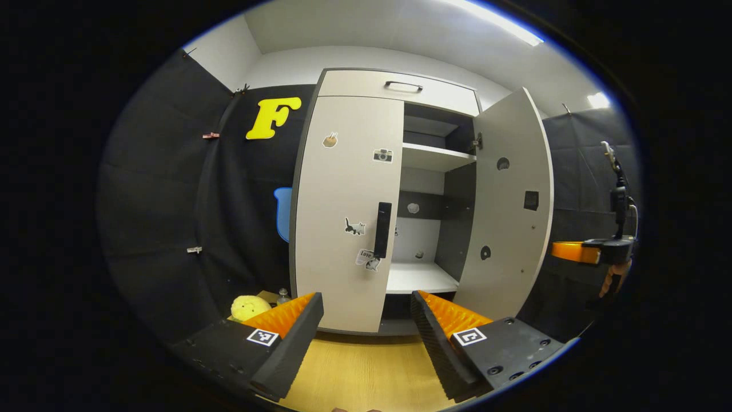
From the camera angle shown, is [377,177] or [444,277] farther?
[444,277]

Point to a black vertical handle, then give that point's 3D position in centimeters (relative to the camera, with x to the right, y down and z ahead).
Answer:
(383,229), at (4.2, 5.2, 39.8)

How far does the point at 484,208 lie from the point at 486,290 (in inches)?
9.07

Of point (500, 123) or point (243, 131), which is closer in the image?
point (500, 123)

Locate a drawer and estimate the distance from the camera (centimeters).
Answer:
(400, 86), 42.7 centimeters

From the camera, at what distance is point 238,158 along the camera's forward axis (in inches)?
29.63

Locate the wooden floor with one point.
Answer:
[366, 372]

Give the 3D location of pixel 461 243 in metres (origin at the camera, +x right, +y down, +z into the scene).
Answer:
(0.308, 0.125, 0.510)

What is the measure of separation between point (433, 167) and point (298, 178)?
0.48 m

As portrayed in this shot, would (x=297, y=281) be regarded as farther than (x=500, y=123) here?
Yes

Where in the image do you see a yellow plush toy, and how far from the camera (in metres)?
[249, 307], 0.539 metres

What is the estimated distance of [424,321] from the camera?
0.10m

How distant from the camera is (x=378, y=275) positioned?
1.439 feet

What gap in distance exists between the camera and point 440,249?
26.84 inches

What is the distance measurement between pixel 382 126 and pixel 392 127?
2.4 cm

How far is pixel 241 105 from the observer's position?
73.9 cm

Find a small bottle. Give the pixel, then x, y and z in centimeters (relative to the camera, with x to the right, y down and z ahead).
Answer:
[282,296], at (-31.2, 37.8, 57.4)

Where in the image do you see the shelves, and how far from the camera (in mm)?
(426,277), 549 mm

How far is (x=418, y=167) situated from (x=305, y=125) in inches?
17.90

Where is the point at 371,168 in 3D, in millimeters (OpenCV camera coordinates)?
(17, -108, 427)

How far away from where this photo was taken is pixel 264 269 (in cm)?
79.4

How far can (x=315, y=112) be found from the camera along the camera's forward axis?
16.73 inches

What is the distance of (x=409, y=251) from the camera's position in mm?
725
